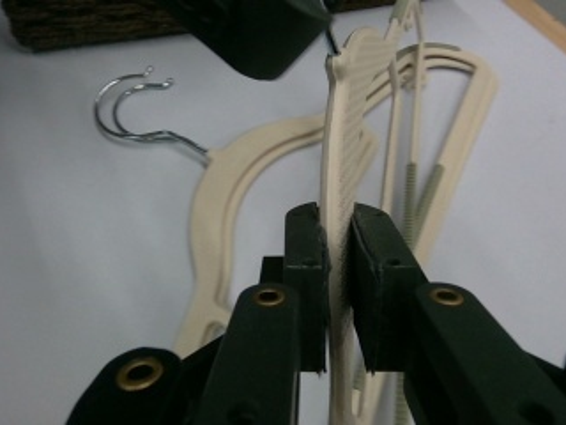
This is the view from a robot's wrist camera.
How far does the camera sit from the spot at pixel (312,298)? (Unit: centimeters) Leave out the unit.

7.7

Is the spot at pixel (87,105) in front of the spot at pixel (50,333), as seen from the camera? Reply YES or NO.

NO

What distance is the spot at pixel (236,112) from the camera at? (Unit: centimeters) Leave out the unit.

25.0

